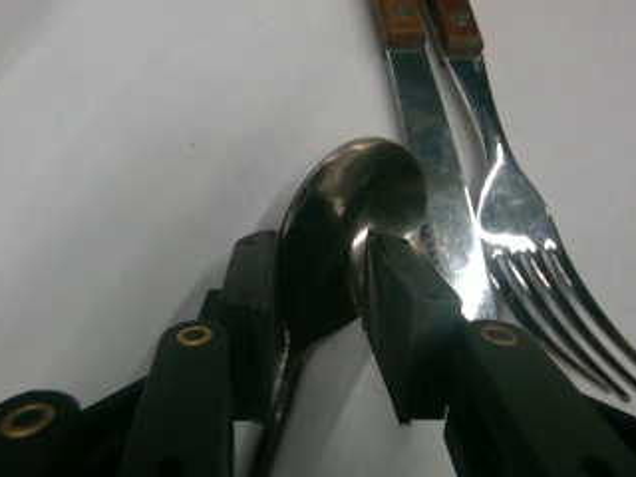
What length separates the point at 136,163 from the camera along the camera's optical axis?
0.120 meters

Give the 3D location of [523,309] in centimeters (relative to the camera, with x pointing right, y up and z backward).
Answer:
(5.2, -1.8, -11.5)

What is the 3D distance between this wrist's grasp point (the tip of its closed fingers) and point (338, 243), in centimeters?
2.1

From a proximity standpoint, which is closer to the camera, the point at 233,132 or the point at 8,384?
the point at 8,384

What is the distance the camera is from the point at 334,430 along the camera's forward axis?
10.3 centimetres

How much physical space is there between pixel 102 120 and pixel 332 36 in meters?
0.079

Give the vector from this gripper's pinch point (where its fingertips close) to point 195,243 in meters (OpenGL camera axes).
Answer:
(-0.033, 0.006, -0.001)

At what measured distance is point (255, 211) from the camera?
0.393ft

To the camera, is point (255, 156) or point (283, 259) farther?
point (255, 156)

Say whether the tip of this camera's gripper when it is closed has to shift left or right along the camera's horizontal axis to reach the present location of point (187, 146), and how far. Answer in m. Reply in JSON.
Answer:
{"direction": "left", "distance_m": 0.038}

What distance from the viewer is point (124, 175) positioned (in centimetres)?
11.9

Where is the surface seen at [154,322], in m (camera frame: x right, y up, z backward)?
(-0.042, -0.021, -0.106)

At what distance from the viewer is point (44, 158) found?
118 millimetres

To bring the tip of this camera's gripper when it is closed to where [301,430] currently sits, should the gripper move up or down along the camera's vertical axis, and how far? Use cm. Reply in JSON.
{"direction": "down", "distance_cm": 3.8}

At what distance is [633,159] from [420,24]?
3.05 inches

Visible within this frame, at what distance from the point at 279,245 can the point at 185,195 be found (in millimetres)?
40

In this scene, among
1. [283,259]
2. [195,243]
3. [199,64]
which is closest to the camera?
[283,259]

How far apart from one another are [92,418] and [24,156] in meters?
0.093

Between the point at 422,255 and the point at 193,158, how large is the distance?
0.238 ft

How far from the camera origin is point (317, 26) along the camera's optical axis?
0.477 ft

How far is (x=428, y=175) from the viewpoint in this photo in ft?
0.407

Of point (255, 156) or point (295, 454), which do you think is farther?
point (255, 156)

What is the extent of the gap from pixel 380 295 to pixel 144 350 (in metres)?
0.060

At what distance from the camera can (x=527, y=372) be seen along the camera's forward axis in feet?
0.203

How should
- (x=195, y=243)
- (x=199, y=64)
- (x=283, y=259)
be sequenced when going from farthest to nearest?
(x=199, y=64) > (x=195, y=243) > (x=283, y=259)

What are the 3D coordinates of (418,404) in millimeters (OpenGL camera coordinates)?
(17, -28, -76)

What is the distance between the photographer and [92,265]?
0.109m
